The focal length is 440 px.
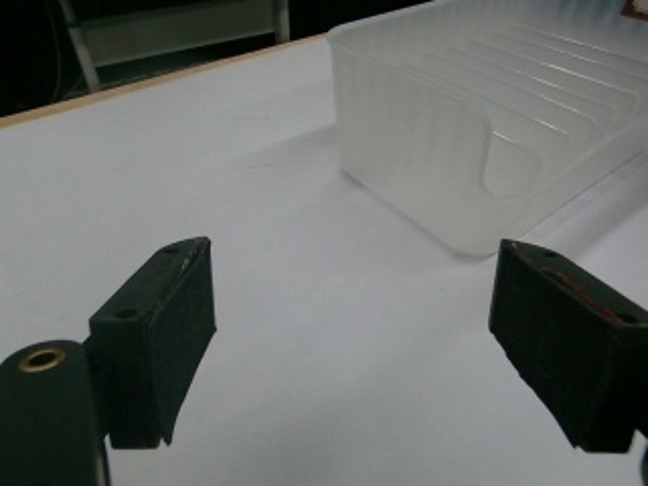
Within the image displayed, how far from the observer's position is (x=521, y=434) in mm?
183

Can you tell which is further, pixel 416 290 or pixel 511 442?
pixel 416 290

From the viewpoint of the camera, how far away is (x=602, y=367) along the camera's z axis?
0.230ft

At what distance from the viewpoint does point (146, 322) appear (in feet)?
0.22

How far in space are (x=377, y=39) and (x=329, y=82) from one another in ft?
0.48

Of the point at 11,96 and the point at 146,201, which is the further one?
the point at 11,96

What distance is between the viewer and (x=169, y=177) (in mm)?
311

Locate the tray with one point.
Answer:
(509, 130)

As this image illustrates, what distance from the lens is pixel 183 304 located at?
0.08 meters

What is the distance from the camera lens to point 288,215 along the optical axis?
28.1cm

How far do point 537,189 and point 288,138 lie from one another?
19.3 centimetres

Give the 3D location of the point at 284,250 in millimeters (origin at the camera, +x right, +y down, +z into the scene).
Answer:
(-23, 4, 258)

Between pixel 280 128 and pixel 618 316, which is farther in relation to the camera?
pixel 280 128

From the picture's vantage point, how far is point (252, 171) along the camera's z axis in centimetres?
31.5

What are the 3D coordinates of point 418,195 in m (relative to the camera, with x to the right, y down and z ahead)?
(0.054, -0.027, 0.253)

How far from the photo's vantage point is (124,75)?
5.238 ft

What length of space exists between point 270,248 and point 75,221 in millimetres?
129

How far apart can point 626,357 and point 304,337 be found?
16.0 cm
